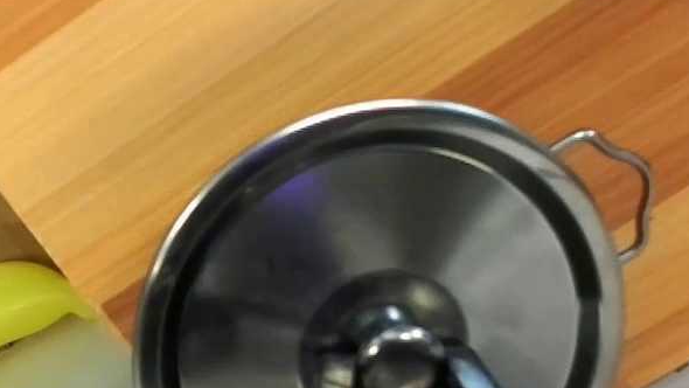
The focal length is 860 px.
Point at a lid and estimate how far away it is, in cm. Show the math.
Pixel: (399, 205)
Edges: (144, 288), (615, 250)
Span in pixels = √((615 − 144)² + (288 − 250)²) = 473 px
True span ≈ 9.5 cm
Distance = focal length × true span ÷ span in pixels = 860 × 9.5 ÷ 473 = 17.3 cm
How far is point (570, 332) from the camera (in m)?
0.178
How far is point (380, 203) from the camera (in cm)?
16.4
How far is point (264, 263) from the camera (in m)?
0.166
